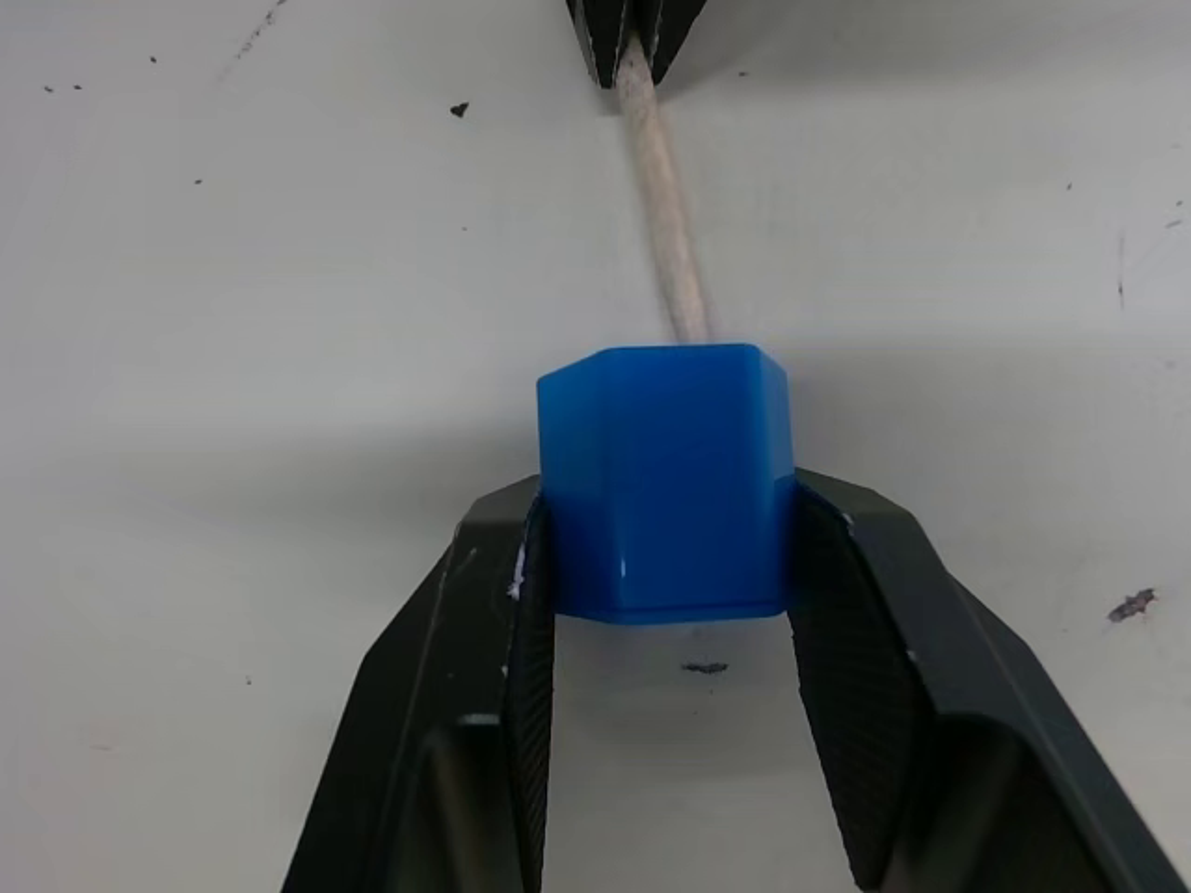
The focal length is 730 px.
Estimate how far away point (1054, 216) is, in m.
0.103
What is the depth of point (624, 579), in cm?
7.8
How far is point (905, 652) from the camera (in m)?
0.061
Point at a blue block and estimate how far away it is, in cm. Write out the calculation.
Pixel: (663, 480)
Edges: (661, 347), (674, 622)
Span in pixels = √((674 − 661)² + (622 − 347)²) = 275 px
Physical span ≈ 3.0 cm
Distance from the camera = focal length × physical span / span in pixels = 730 × 3.0 / 275 = 8.0 cm
